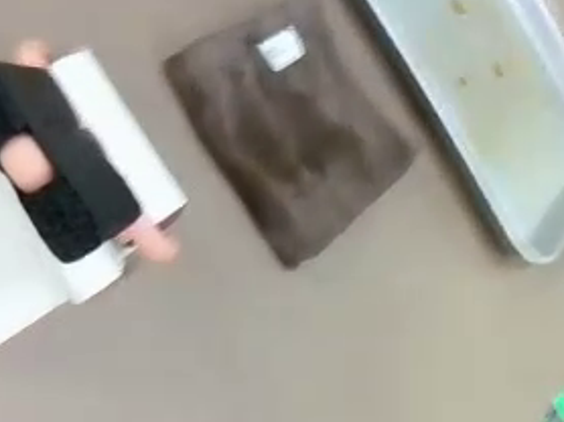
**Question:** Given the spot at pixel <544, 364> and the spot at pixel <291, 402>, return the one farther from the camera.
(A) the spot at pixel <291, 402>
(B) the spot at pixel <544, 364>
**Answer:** B

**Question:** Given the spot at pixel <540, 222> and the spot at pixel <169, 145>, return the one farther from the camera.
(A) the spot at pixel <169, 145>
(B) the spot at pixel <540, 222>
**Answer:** B

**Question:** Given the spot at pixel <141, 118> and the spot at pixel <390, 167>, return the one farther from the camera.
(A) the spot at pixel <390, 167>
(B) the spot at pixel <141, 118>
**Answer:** A

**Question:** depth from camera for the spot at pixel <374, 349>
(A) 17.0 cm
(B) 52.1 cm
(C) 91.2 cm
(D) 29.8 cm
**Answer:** B

